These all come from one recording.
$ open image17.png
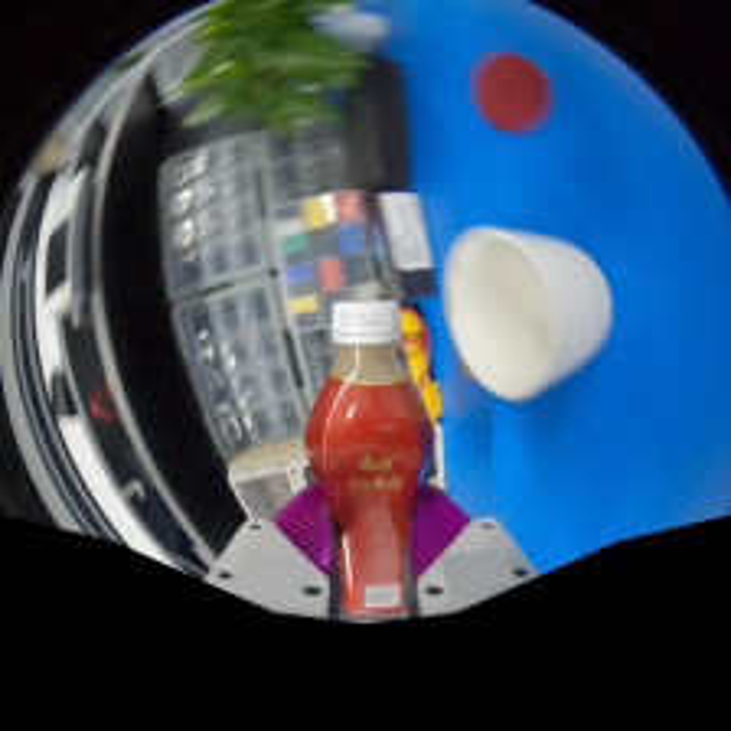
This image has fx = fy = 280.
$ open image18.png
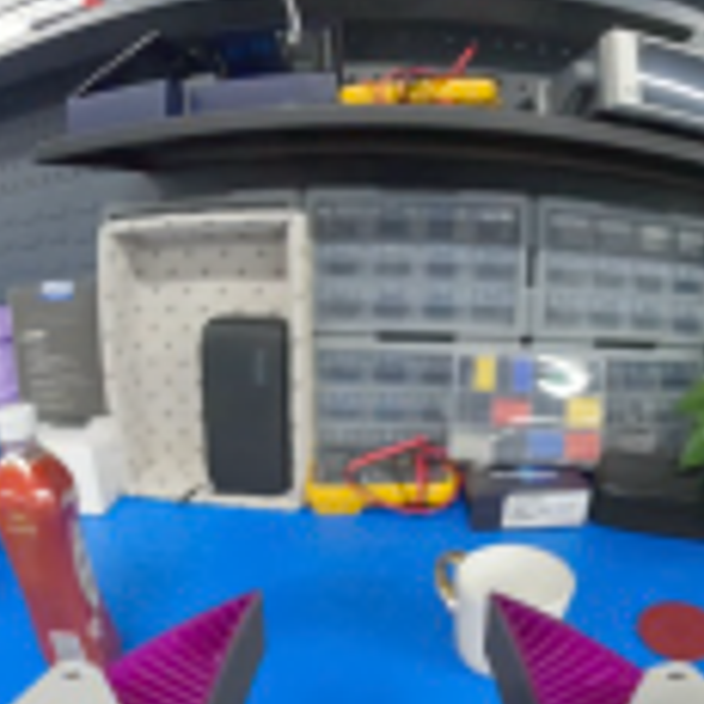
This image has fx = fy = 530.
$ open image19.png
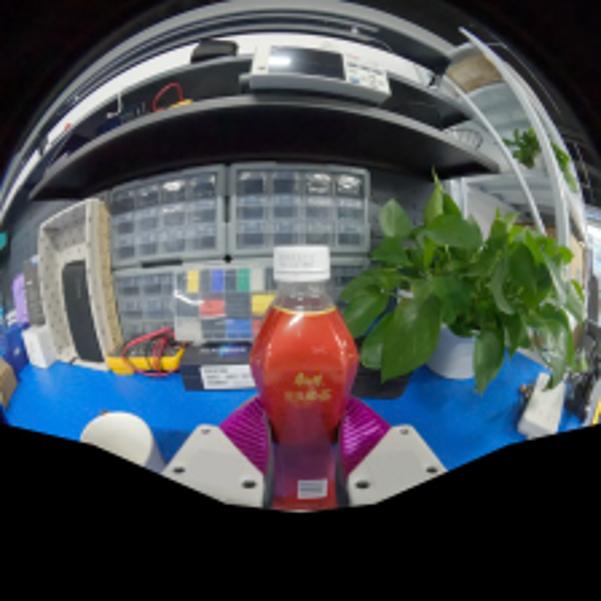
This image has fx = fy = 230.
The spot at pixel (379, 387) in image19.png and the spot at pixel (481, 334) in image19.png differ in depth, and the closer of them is the spot at pixel (481, 334) in image19.png.
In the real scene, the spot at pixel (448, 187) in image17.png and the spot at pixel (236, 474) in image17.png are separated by 47.5 cm, point to point.
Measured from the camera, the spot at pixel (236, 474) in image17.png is 37.8 cm away.
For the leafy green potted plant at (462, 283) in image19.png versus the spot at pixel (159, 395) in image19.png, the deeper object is the spot at pixel (159, 395) in image19.png.
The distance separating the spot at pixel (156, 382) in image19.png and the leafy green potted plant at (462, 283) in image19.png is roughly 48.7 cm.
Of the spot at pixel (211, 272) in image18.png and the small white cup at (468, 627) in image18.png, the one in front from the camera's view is the small white cup at (468, 627) in image18.png.
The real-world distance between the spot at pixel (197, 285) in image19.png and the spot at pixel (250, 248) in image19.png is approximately 12.1 cm.
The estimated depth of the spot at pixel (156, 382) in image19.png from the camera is 34.6 cm.
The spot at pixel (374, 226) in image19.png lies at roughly 58.5 cm from the camera.
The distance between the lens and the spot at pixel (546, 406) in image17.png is 21.0 cm.
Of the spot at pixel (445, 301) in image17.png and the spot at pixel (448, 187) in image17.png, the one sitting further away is the spot at pixel (445, 301) in image17.png.
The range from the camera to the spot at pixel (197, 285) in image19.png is 38.4 cm.
